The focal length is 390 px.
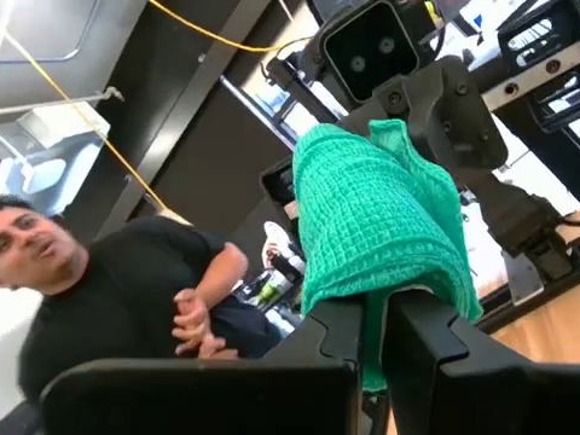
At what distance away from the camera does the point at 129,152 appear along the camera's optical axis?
3.87 metres

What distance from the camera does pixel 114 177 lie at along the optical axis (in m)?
4.00

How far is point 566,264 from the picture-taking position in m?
0.51

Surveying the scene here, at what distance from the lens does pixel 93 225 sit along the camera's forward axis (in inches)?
166.25

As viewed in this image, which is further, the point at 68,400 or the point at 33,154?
the point at 33,154

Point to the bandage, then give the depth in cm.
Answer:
[387, 224], 9.0 cm

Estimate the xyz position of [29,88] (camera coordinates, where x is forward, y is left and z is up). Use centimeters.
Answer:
(312.5, 195.0, 97.0)

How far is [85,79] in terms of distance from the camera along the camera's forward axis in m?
3.50

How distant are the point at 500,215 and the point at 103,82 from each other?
3939 millimetres

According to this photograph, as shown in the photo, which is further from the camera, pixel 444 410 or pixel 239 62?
pixel 239 62

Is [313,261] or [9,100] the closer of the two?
[313,261]

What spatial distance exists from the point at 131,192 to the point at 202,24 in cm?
173.5

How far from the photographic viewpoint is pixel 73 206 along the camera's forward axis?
4.22 m

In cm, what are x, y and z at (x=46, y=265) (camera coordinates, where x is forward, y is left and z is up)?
(84.9, 49.9, -9.8)

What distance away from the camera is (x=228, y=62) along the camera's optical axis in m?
3.36

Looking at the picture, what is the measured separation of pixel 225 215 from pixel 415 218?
377.2 cm

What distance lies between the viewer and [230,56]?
332.5cm

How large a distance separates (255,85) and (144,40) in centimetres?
104.2
